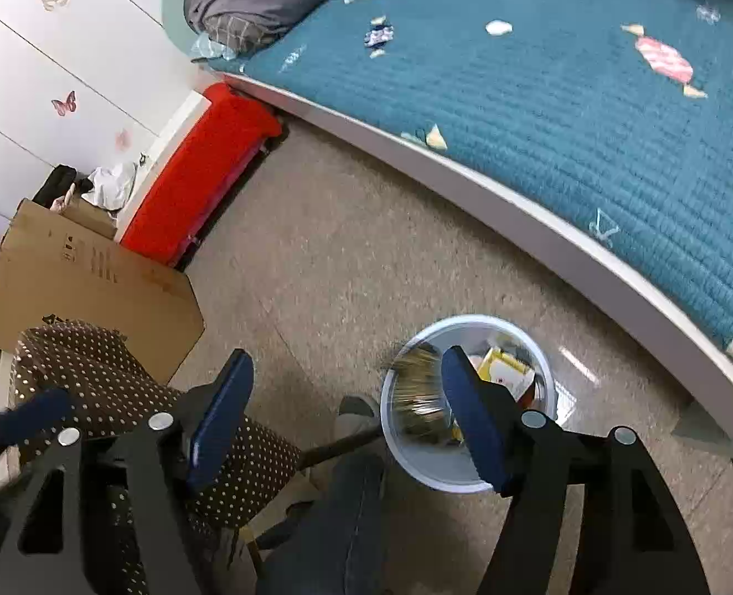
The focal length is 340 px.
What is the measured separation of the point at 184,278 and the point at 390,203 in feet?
3.19

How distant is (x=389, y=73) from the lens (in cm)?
45.4

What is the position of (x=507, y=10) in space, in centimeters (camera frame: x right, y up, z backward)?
(23.9, 45.0, -36.5)

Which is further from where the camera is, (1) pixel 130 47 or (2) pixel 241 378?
(1) pixel 130 47

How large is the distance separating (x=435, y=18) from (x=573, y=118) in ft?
1.18

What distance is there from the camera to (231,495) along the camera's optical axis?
0.990ft

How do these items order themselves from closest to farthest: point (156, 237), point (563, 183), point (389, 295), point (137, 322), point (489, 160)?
point (563, 183), point (489, 160), point (389, 295), point (137, 322), point (156, 237)

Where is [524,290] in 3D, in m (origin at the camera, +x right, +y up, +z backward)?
(0.339, 0.010, -0.678)

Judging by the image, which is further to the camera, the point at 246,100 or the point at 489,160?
the point at 246,100

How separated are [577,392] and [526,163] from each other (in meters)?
0.49

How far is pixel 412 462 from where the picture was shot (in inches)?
17.60

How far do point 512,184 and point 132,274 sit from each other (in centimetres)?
123.2

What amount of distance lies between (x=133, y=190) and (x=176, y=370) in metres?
0.77

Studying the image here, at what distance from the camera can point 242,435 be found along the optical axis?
354mm

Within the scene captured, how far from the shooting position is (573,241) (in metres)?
0.28

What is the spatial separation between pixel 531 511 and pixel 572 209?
0.30 metres

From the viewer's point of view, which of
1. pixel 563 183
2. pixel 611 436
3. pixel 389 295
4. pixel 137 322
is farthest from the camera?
pixel 137 322

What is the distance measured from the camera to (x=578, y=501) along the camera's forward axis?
0.50m

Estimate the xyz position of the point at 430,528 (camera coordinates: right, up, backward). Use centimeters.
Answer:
(15.0, -52.2, -62.8)

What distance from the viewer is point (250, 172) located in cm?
136.0

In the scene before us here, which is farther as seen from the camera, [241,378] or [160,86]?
[160,86]

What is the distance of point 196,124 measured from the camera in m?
1.05

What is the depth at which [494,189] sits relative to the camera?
0.34 metres
